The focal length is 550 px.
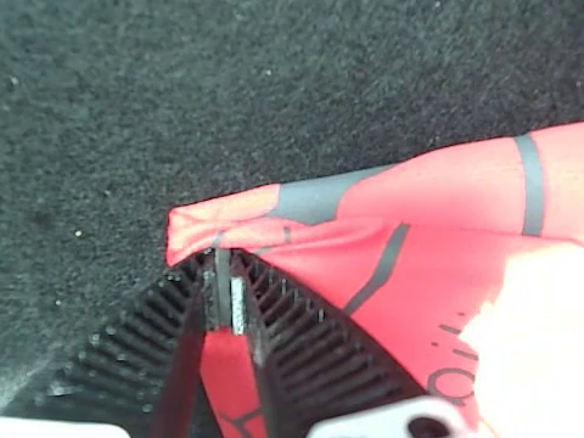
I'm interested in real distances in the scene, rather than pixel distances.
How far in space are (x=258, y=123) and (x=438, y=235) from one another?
0.155 ft

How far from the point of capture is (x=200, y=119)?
112 mm

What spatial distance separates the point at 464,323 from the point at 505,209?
0.027 m

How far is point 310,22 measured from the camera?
10.9 centimetres

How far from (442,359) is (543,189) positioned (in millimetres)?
45

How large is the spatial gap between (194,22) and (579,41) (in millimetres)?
84

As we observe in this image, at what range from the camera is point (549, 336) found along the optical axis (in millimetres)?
133

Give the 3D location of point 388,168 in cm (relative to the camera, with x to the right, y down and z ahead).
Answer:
(2.2, -1.1, 12.3)

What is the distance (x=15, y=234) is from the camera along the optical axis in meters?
0.118

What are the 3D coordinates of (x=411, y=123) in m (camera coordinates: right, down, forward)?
(0.027, -0.021, 0.123)

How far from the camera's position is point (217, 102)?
11.1cm

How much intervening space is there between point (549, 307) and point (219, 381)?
76mm

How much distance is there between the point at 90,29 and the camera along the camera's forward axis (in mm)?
101

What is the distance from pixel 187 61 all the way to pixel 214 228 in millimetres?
36

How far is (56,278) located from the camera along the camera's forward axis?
122mm

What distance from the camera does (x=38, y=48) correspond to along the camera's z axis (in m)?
0.102

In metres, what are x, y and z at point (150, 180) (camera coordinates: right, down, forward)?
(-0.030, -0.008, 0.117)

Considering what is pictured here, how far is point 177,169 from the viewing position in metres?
0.116
